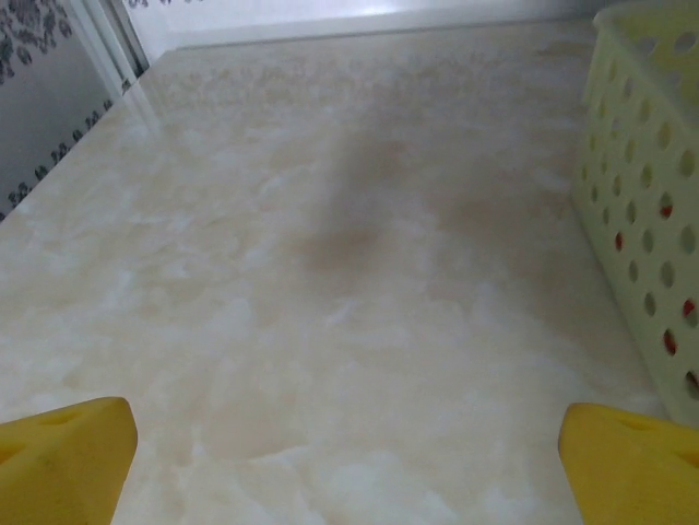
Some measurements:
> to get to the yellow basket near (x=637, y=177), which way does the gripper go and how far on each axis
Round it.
10cm to the right, then 4cm up, then 7cm forward.
